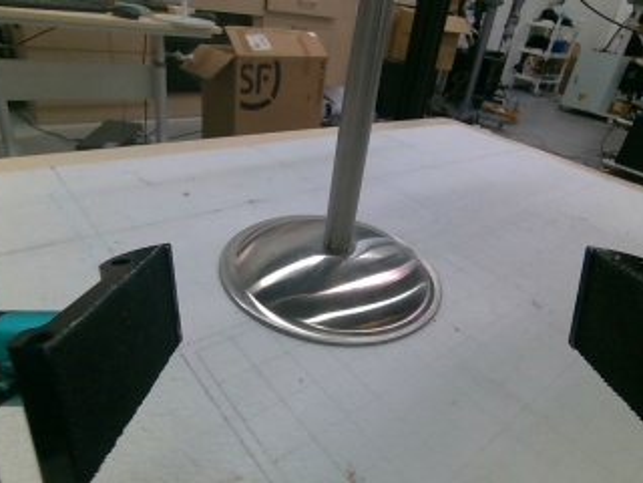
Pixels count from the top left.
Along the camera's viewing axis, point [99, 232] is 313 millimeters out.
From where the picture was taken, point [262, 196] is about 403 millimeters away.
In the comparison between point [169, 331] and point [581, 41], the closer to the camera is point [169, 331].
